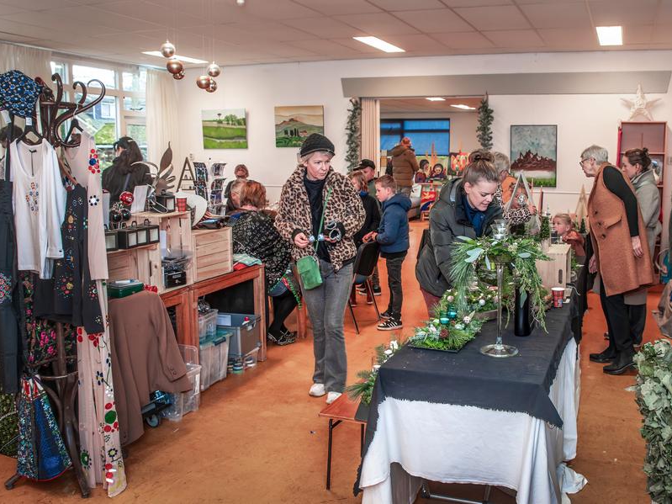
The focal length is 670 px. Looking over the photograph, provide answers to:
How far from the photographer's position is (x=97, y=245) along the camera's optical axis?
3.15 m

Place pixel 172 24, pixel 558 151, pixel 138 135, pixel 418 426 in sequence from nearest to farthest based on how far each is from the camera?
1. pixel 418 426
2. pixel 172 24
3. pixel 558 151
4. pixel 138 135

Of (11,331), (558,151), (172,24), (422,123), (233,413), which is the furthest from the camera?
(422,123)

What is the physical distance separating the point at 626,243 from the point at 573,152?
488 cm

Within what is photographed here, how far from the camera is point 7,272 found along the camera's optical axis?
3.17 metres

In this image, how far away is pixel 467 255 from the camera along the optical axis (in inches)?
106

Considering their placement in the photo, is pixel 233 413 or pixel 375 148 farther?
pixel 375 148

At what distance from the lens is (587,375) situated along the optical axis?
5001 mm

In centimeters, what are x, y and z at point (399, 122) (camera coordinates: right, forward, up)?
(218, 2307, 442)

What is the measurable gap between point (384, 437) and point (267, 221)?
3254mm

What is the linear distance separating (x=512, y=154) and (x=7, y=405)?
7.83m

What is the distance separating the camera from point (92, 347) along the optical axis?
3299 millimetres

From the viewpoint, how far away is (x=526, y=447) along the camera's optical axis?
2.35m

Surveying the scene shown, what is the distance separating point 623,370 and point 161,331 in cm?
338

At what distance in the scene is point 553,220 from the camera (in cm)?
552

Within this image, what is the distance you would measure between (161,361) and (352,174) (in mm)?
3730

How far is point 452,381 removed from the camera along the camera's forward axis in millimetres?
2407

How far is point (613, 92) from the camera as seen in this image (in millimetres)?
9065

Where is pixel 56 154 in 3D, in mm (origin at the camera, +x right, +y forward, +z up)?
(-1324, 3165, 463)

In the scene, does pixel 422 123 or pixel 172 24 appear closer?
pixel 172 24

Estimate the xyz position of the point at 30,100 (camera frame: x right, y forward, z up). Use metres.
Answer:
(-1.43, 3.13, 0.71)

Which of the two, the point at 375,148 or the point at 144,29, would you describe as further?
the point at 375,148

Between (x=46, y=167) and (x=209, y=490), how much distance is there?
5.72ft
